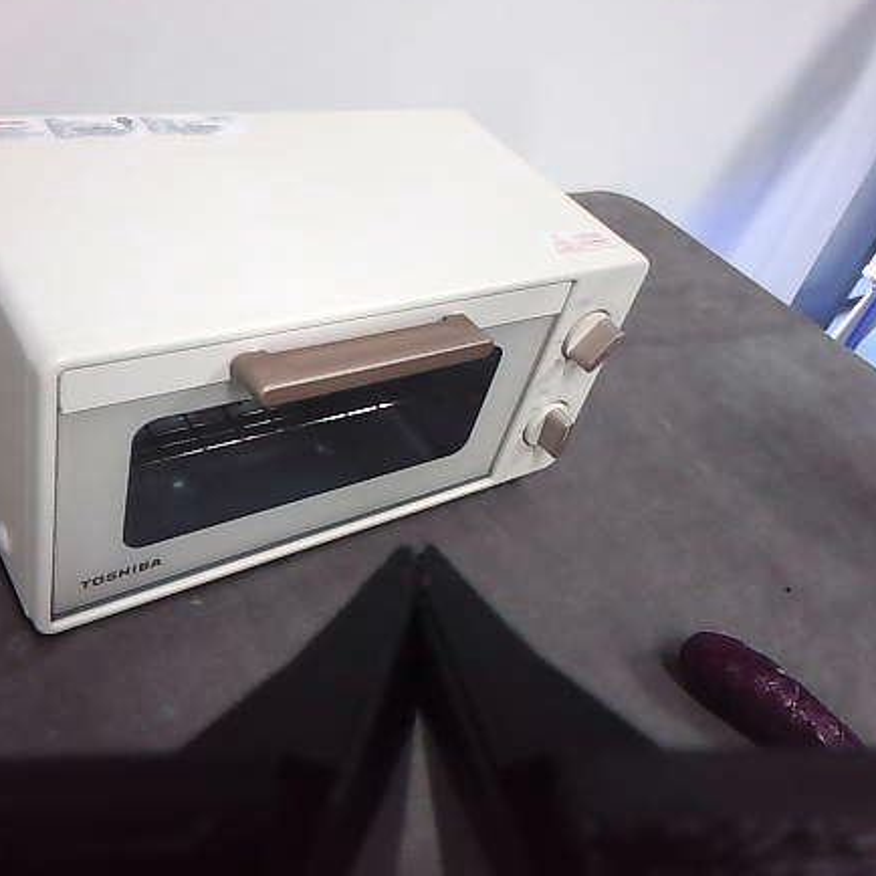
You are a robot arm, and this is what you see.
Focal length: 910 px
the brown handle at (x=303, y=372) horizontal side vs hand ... Left.
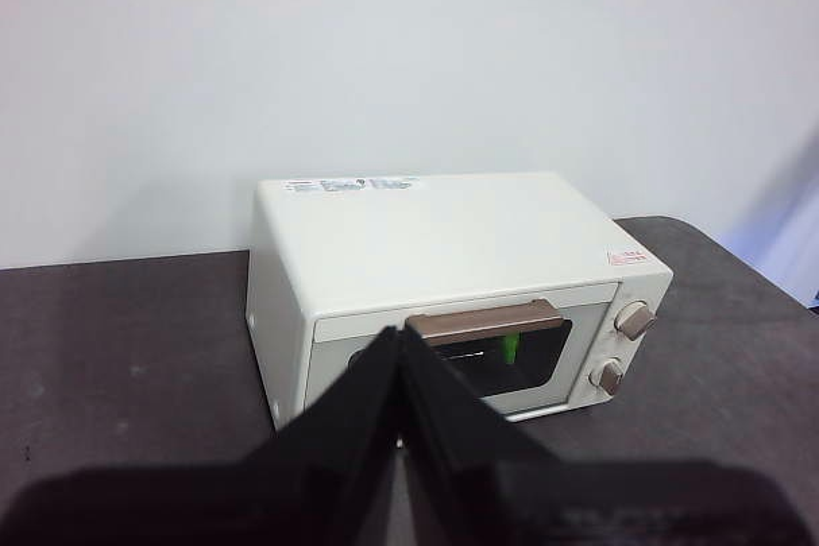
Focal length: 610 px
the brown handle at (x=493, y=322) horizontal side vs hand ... Right.
